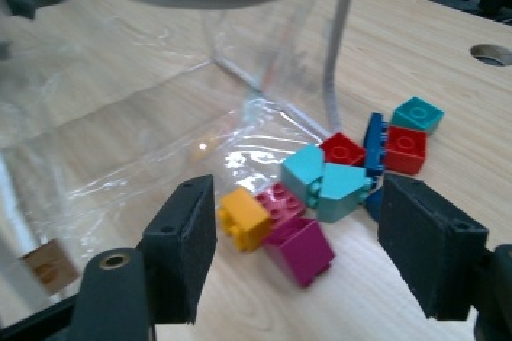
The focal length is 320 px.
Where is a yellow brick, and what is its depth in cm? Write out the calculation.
Position in the image: (244, 216)
Opposite edges: (223, 197), (261, 240)
Size in the image = sqrt((261 - 223)**2 + (240 - 197)**2) = 57 px
Physical size ~ 3.9 cm
Depth = focal length * physical size / size in the image = 320 * 3.9 / 57 = 21.9 cm
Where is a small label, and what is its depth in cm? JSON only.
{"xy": [50, 264], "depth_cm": 17.4}
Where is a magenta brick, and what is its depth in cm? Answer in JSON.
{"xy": [298, 245], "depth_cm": 19.7}
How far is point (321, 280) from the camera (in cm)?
20.6
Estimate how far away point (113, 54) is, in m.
0.393
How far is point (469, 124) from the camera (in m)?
0.295
